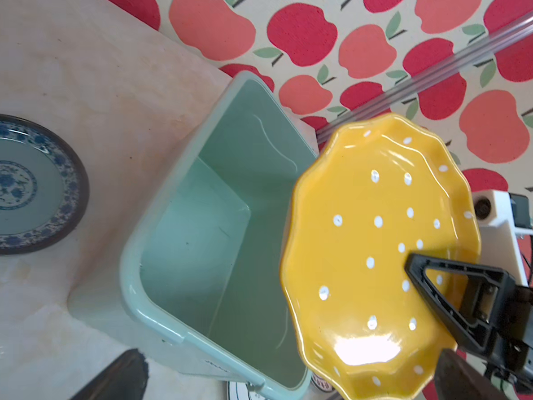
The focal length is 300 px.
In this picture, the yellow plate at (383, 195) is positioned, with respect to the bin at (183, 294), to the right.
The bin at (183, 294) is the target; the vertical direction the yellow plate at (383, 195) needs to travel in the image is down.
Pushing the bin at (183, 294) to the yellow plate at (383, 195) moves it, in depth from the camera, closer
